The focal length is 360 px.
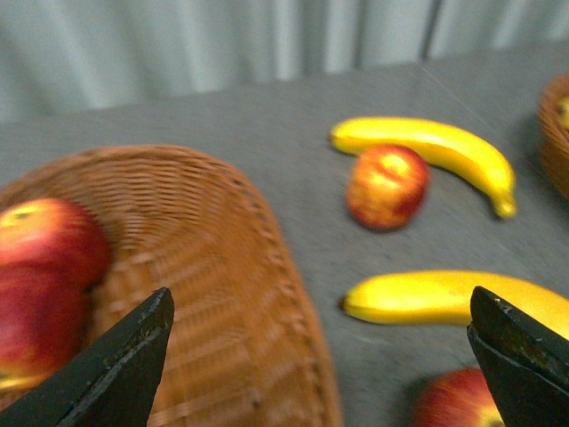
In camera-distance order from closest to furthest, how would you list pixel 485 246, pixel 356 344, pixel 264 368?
pixel 264 368
pixel 356 344
pixel 485 246

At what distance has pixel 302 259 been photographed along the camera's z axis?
1.000ft

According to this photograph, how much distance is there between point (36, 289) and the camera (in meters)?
0.21

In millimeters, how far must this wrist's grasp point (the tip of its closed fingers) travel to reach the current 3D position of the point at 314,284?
190

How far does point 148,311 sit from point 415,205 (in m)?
0.26

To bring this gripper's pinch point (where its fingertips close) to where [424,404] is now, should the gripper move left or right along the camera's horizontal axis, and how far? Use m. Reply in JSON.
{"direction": "right", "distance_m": 0.064}

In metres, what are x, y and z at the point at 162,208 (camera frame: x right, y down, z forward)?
(-0.110, -0.009, 0.320)

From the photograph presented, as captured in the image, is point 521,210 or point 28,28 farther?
point 28,28

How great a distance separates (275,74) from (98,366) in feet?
1.72

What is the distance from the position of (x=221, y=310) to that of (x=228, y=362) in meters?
0.04

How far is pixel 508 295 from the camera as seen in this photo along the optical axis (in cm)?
24.0

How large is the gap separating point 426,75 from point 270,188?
336 mm

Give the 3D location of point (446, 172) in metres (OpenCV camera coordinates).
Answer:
(0.174, -0.050, 0.378)

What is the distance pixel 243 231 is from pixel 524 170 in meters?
0.32

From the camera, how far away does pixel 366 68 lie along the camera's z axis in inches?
21.66

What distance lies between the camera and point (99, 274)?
0.27 meters

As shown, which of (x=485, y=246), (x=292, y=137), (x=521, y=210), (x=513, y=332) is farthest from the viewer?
(x=292, y=137)

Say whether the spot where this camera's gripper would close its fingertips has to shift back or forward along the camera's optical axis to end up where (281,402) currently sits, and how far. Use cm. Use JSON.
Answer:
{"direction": "forward", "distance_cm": 9.6}

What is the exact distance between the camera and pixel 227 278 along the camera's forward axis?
27.7 cm

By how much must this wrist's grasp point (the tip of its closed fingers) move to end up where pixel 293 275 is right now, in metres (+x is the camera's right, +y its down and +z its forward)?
(-0.003, 0.013, 0.117)

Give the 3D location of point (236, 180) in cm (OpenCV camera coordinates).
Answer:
(-3.7, -3.0, 27.6)

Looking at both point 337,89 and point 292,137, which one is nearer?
point 292,137

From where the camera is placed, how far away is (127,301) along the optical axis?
0.882 feet

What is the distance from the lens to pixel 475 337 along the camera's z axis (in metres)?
0.09

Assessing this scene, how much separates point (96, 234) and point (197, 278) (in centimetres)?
8.2

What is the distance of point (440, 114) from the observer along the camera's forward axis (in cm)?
45.6

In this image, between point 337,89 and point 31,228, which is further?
point 337,89
